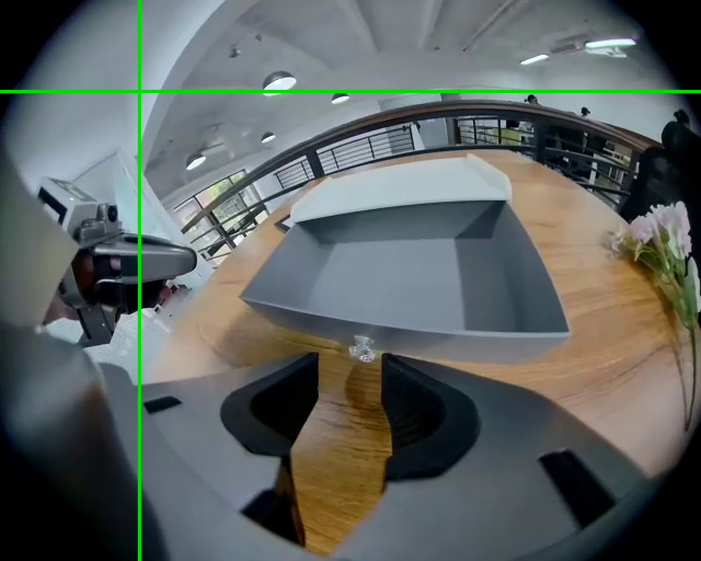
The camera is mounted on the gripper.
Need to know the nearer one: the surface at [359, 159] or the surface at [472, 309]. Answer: surface at [472, 309]
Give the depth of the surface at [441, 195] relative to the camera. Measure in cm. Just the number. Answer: 13.1
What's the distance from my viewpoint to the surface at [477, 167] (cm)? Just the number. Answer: 15.2
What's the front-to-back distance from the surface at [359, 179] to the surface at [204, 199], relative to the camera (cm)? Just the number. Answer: 435.7
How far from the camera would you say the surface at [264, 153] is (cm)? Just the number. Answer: 555.3
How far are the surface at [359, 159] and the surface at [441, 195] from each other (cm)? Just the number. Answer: 666.6
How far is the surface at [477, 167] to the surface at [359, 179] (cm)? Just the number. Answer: 16.2
